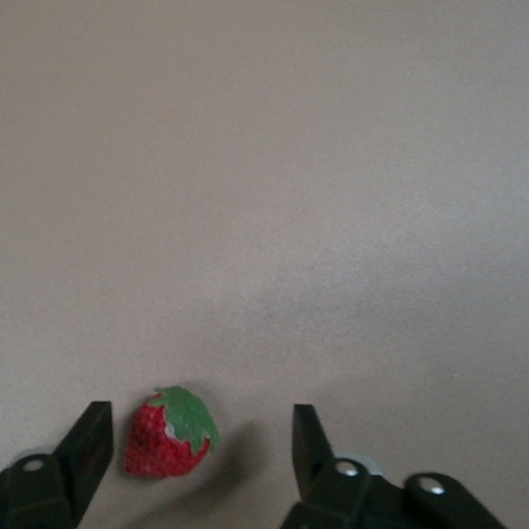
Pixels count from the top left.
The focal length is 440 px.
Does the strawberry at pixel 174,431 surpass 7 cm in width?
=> No.
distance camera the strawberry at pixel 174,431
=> From the viewpoint of this photo, the strawberry at pixel 174,431 is 15.2 cm away.
